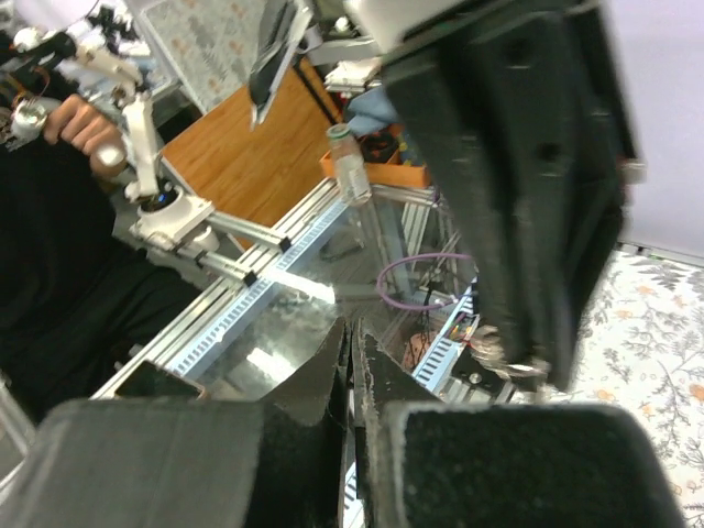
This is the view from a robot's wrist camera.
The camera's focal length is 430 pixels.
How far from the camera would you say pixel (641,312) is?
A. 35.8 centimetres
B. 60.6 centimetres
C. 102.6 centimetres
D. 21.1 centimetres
B

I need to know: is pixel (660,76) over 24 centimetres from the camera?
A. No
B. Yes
B

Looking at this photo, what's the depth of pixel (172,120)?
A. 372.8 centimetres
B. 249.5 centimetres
B

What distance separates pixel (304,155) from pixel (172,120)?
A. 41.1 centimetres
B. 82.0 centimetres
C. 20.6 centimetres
B

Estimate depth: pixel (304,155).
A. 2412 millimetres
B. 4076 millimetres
A

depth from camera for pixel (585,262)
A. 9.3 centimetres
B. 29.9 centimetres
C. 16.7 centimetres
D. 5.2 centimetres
C

